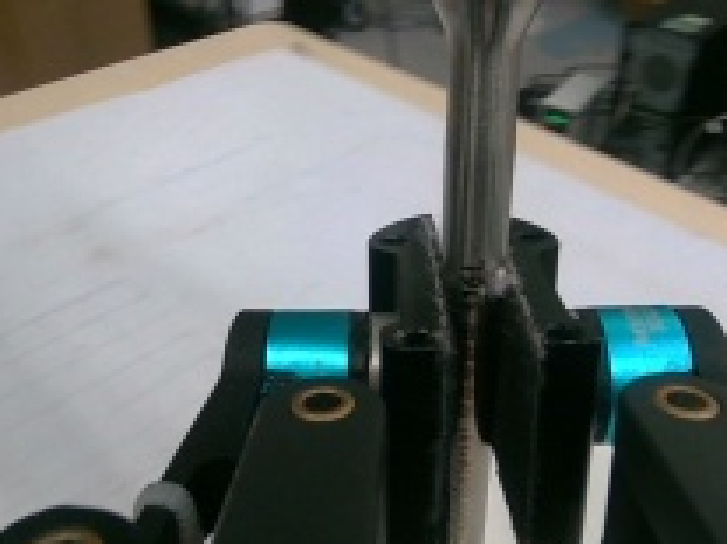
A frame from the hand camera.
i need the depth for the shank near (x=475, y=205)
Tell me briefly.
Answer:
The distance between the lens and the shank near (x=475, y=205) is 9.0 cm.
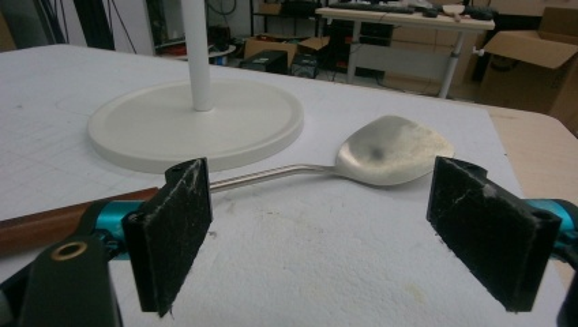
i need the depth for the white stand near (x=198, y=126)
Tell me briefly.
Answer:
The distance between the lens and the white stand near (x=198, y=126) is 27.0 cm.
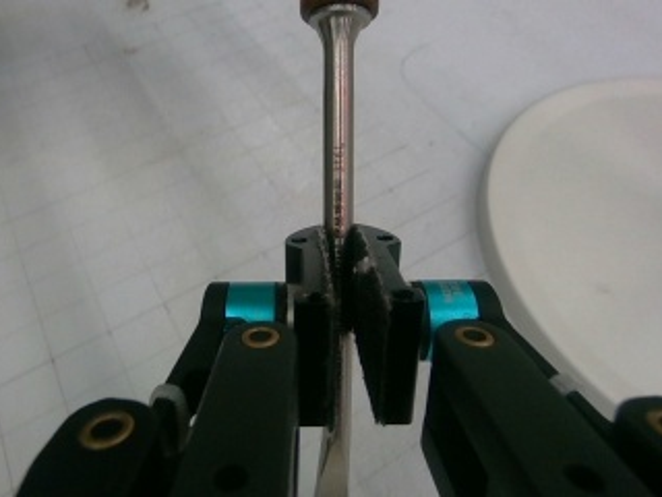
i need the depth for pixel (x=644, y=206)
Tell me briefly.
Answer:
The distance between the lens and pixel (x=644, y=206) is 21.2 cm.
